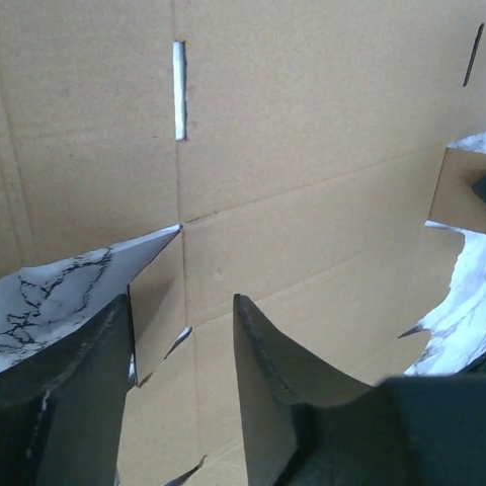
quick check: the sheet at x=276, y=123 left or right of the tool tip
right
What's the depth of the sheet at x=276, y=123 in this frame? Measure in inches. A rough figure will do.
6 inches
